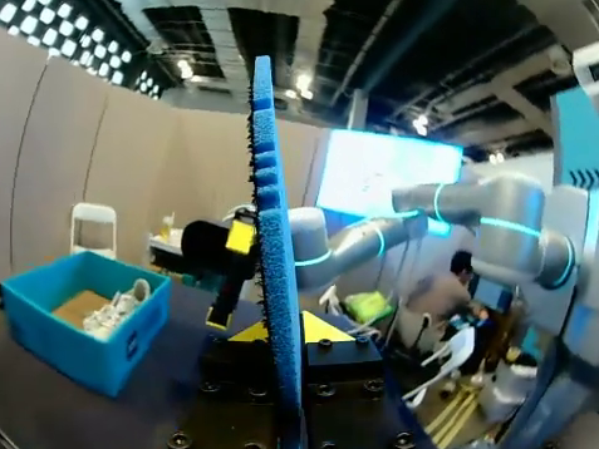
<question>Depth to the surface at (155, 262), please.
Options: 3.0 m | 1.8 m</question>
<answer>1.8 m</answer>
<question>Determine whether the surface at (229, 58) is positioned at a distance of less than 2.8 m from the camera.
Options: No | Yes</question>
<answer>No</answer>
<question>Find the distance between the surface at (364, 29) and the surface at (340, 13).
Options: 0.5 m | 0.3 m</question>
<answer>0.5 m</answer>
<question>Which has the larger distance to the camera, the surface at (185, 60) or the surface at (340, 13)?
Options: the surface at (185, 60) | the surface at (340, 13)</question>
<answer>the surface at (185, 60)</answer>
<question>How far is the surface at (68, 269) from where the picture was taken?
Options: 0.1 m | 0.3 m | 1.0 m | 0.5 m</question>
<answer>0.5 m</answer>
<question>Is the surface at (190, 215) less than 3.7 m away from where the picture was taken?
Options: Yes | No</question>
<answer>Yes</answer>
